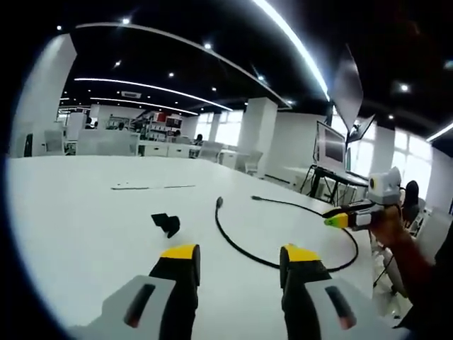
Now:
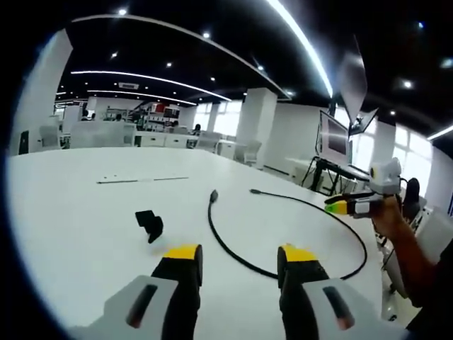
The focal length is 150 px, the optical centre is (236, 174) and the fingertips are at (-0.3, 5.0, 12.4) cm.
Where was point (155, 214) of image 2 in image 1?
[168, 216]
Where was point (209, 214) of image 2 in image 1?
[217, 217]
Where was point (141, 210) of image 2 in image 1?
[156, 213]
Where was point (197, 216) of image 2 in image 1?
[206, 218]
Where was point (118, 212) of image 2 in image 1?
[131, 216]
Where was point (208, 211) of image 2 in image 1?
[215, 215]
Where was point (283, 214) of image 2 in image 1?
[284, 218]
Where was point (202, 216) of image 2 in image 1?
[210, 219]
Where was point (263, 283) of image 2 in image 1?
[266, 283]
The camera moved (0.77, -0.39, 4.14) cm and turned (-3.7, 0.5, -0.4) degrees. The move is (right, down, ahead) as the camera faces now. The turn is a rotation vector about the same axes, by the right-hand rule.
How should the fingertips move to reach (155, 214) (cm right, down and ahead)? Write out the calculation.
In image 1: (168, 216)
Lens distortion: too large to triangulate
Depth by eye ≈ 24.0 cm
Right of the camera ≈ -15.0 cm
Down from the camera ≈ 7.4 cm
From the fingertips = (right, down, depth) - fingertips = (-15.0, 7.4, 24.0) - (-0.3, 5.0, 12.4) = (-14.7, 2.4, 11.6) cm
Between the fingers? no
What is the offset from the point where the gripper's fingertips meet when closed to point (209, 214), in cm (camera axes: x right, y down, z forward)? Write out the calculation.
In image 1: (217, 217)
Lens distortion: small
Corrected for the turn = (217, 217) rotated by (3.7, -0.5, 0.4) degrees = (216, 207)
Shift in x = 216 - 209 = 7 px, too small to triangulate
Depth by eye ≈ 27.7 cm
Right of the camera ≈ -5.1 cm
Down from the camera ≈ 7.7 cm
From the fingertips = (right, down, depth) - fingertips = (-5.1, 7.7, 27.7) - (-0.3, 5.0, 12.4) = (-4.8, 2.7, 15.3) cm
Between the fingers? no
